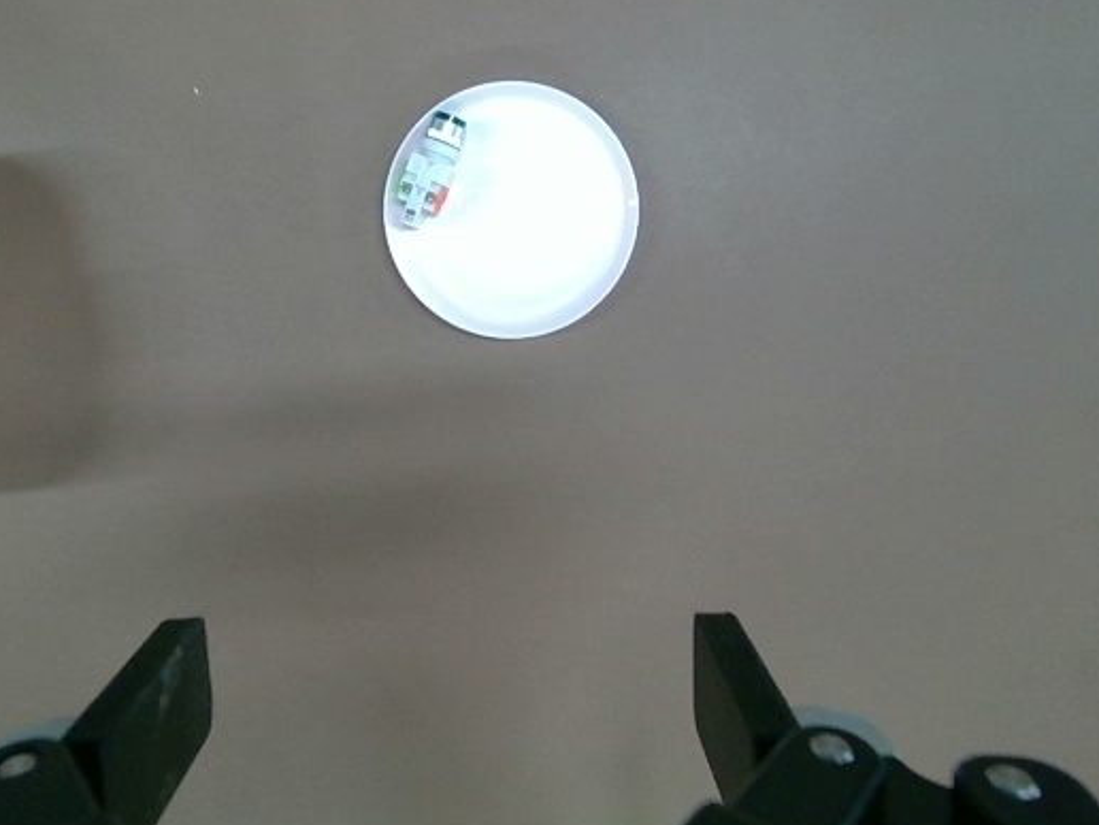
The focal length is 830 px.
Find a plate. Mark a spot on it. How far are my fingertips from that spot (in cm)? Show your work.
Where the fingertips would meet: pixel (451, 632), depth ~ 16.4 cm
Plate: pixel (531, 237), depth ~ 61.1 cm
Forward = object depth - fingertip depth = 61.1 - 16.4 = 44.7 cm
Right of the fingertips ~ 3.0 cm
Down from the fingertips ~ -12.9 cm
Straight-line distance = sqrt(forward**2 + right**2 + down**2) = sqrt(44.7**2 + 3.0**2 + (-12.9)**2) = 46.6 cm
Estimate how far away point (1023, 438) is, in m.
0.617
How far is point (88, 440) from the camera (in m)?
0.637
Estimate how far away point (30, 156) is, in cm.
61.6
